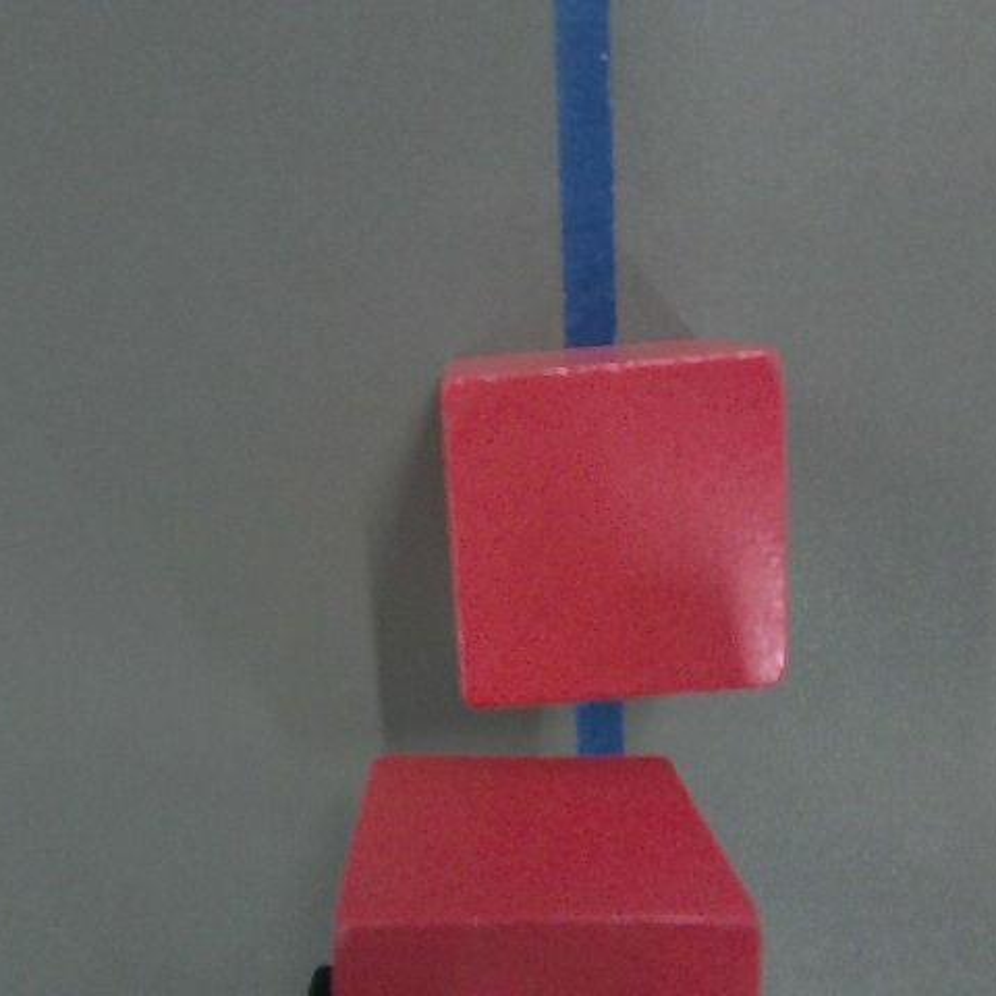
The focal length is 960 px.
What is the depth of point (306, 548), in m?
0.19
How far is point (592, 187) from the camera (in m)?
0.18
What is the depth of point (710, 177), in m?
0.18
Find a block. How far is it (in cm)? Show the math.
Pixel: (617, 472)
Edges: (450, 533), (785, 511)
Span in pixels = sqrt((785 - 450)^2 + (533 - 511)^2) = 336 px
Physical span: about 4.8 cm
Depth = focal length * physical span / span in pixels = 960 * 4.8 / 336 = 13.7 cm
